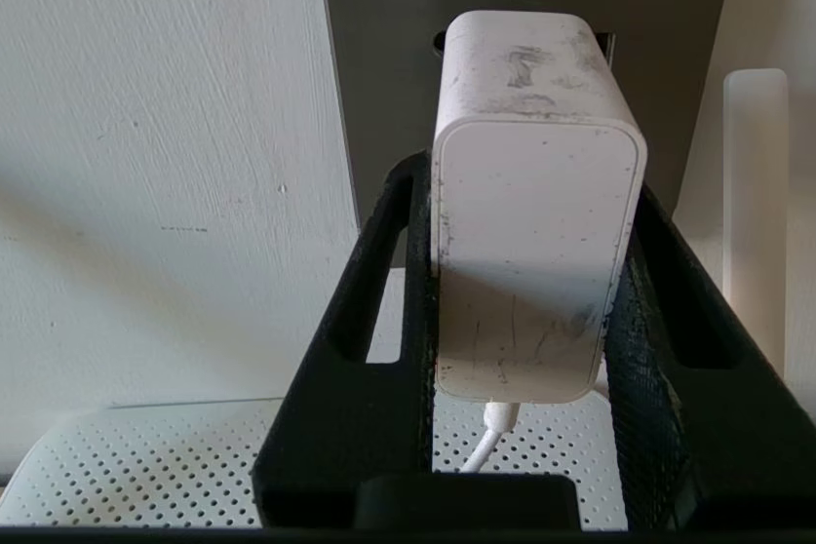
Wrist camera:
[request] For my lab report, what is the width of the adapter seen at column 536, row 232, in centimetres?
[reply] It's about 3.0 centimetres across.
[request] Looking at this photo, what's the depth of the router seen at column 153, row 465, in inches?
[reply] Approximately 8.4 inches.
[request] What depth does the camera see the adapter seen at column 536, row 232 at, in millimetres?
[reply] Maybe 96 millimetres.
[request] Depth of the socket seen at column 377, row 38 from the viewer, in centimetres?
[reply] 14.4 centimetres or so.
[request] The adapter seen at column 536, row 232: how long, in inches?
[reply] Around 2.9 inches, longest side.
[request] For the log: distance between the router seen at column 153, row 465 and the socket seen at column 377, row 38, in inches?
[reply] approx 6.6 inches
